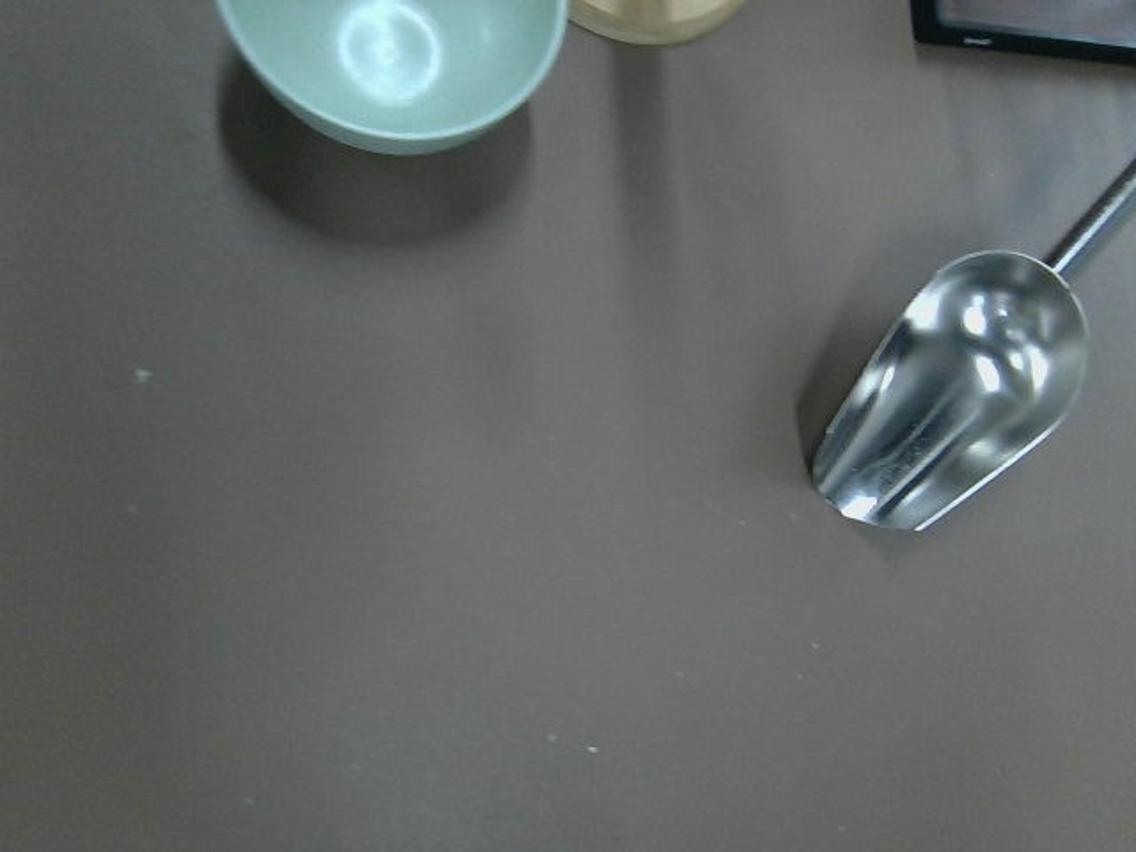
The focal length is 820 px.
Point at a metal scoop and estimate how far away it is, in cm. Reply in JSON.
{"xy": [977, 373], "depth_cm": 40.3}
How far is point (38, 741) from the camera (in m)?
0.30
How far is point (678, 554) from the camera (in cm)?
37.9
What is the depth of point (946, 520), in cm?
41.8
